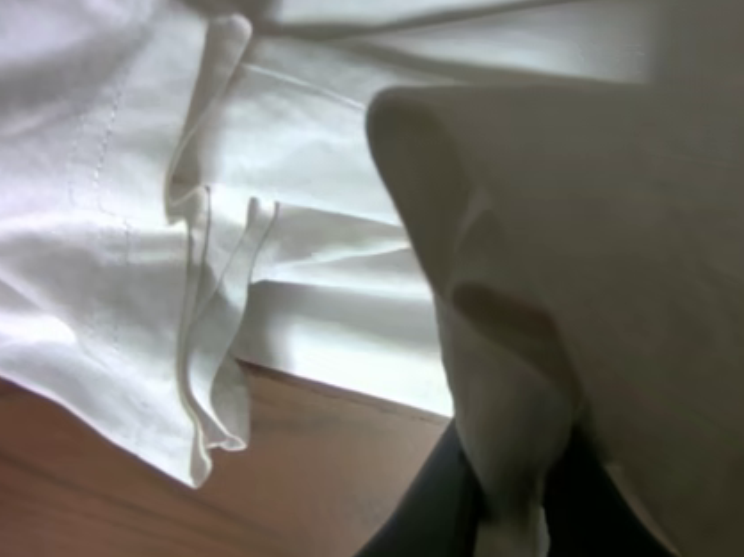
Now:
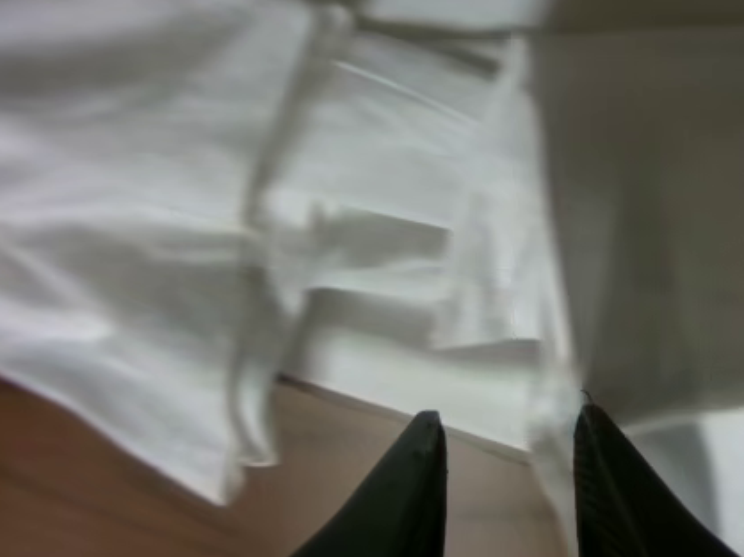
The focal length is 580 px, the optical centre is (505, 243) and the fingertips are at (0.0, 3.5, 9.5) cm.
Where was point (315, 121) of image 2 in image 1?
[229, 121]
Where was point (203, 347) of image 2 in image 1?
[152, 341]
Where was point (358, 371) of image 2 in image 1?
[315, 356]
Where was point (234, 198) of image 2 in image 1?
[157, 200]
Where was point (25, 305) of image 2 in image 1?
[8, 310]
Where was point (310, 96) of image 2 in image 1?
[221, 98]
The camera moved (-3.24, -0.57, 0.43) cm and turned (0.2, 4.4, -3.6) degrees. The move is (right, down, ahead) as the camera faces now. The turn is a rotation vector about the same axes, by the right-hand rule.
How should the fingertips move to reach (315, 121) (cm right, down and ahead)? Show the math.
Same point in image 1: (229, 121)
Lens distortion: small
Corrected for the turn = (229, 121) rotated by (-0.2, -4.4, 3.6) degrees = (181, 99)
Shift in x = 181 − 315 = -134 px
Pixels from centre = 181 − 505 = -324 px
Depth = (focal length × move right − pixels from centre × move ahead) / shift = (580 × (-3.24) − (-324) × 0.43) / (-134) = (-1879.2 − (-139.32)) / (-134) = -1739.88 / (-134) = 13.0 cm
Right of the camera = (x − centre x) × depth / focal length = (315 − 505) × 13.0 / 580 = -4.3 cm
Down from the camera = (y − centre y) × depth / focal length = (121 − 243) × 13.0 / 580 = -2.7 cm
From the fingertips = (right, down, depth) − fingertips = (-4.3, -2.7, 13.0) − (0.0, 3.5, 9.5) = (-4.3, -6.2, 3.5) cm
Between the fingers? no
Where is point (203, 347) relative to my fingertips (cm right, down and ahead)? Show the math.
Same point in image 1: (152, 341)
Lens distortion: small
Corrected for the turn = (152, 341) rotated by (-0.2, -4.4, 3.6) degrees = (82, 323)
Shift in x = 82 − 203 = -121 px
Pixels from centre = 82 − 505 = -423 px
Depth = (focal length × move right − pixels from centre × move ahead) / shift = (580 × (-3.24) − (-423) × 0.43) / (-121) = (-1879.2 − (-181.89)) / (-121) = -1697.31 / (-121) = 14.0 cm
Right of the camera = (x − centre x) × depth / focal length = (203 − 505) × 14.0 / 580 = -7.3 cm
Down from the camera = (y − centre y) × depth / focal length = (347 − 243) × 14.0 / 580 = 2.5 cm
From the fingertips = (right, down, depth) − fingertips = (-7.3, 2.5, 14.0) − (0.0, 3.5, 9.5) = (-7.3, -1.0, 4.5) cm
Between the fingers? no
